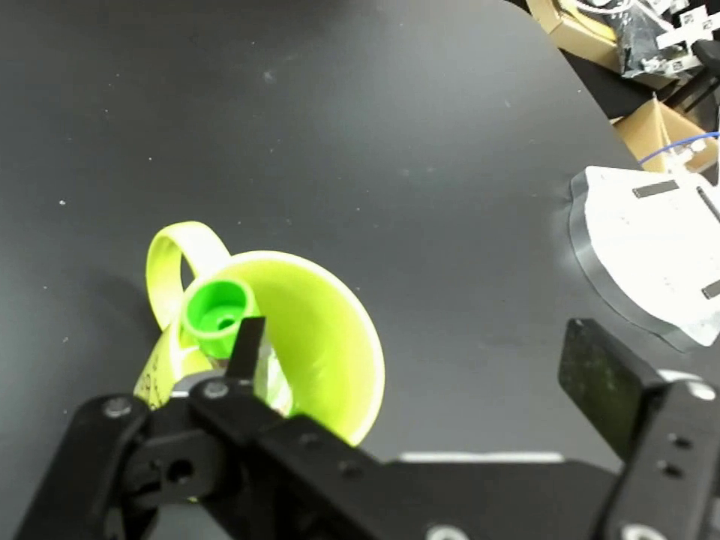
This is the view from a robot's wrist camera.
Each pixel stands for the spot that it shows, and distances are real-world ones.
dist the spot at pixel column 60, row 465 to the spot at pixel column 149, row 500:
3 centimetres
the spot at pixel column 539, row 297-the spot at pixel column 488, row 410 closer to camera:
the spot at pixel column 488, row 410
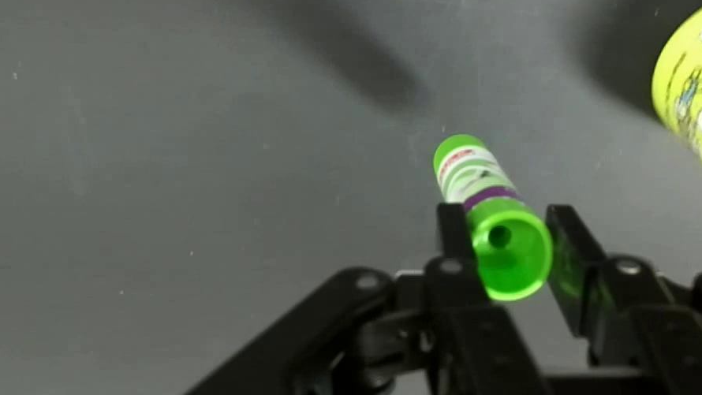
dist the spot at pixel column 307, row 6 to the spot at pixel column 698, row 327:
23 centimetres
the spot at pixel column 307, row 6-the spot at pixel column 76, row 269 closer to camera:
the spot at pixel column 307, row 6
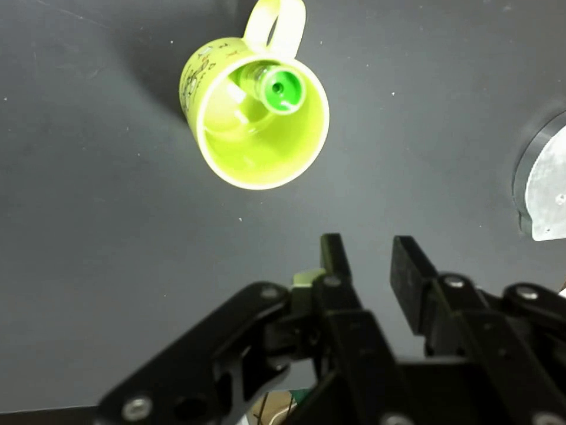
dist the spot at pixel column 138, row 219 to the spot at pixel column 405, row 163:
26 centimetres
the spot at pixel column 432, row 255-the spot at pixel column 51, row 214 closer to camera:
the spot at pixel column 51, row 214
